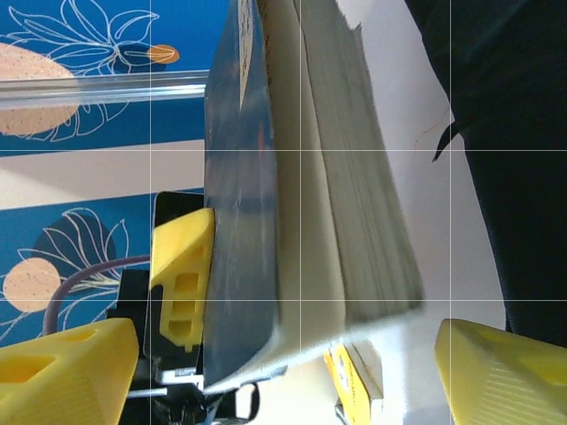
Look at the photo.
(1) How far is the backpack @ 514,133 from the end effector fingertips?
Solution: About 16.4 centimetres from the backpack @ 514,133.
